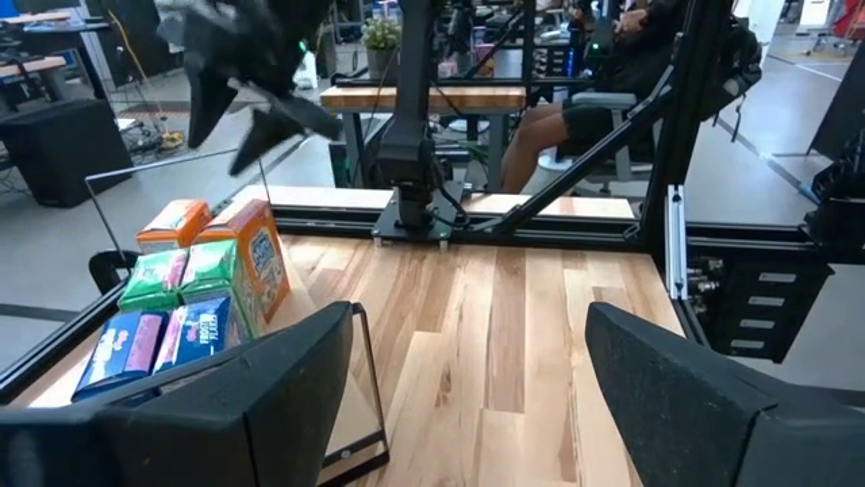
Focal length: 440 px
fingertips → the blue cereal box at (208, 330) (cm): 25.5
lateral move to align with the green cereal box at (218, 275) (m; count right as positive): -0.189
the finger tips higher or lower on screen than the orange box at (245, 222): lower
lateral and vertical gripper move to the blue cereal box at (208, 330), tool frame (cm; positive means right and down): (-16.7, 10.1)
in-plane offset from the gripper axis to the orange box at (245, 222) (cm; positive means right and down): (-20.0, 7.0)
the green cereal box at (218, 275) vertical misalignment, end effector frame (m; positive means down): 0.088
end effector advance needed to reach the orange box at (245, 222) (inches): 12.5
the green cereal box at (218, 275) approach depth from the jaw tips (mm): 230
